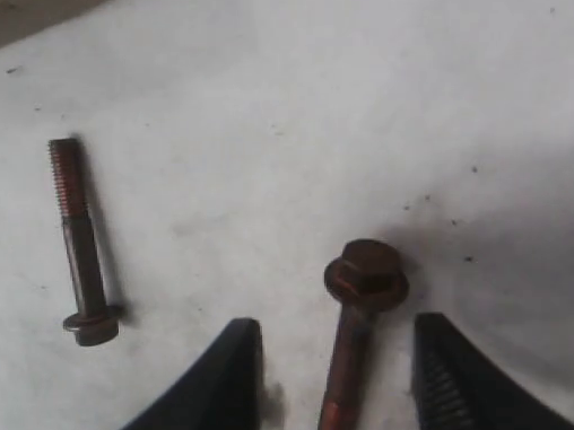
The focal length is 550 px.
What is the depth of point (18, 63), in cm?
20.3
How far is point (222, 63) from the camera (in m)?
0.152
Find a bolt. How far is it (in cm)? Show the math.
Pixel: (93, 325)
Edge pixels: (64, 139), (93, 344)
Size in pixels = sqrt((93 - 64)^2 + (344 - 139)^2) = 207 px
Real size: about 7.3 cm
Depth = focal length * real size / size in pixels = 550 * 7.3 / 207 = 19.4 cm
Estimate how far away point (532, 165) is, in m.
0.115
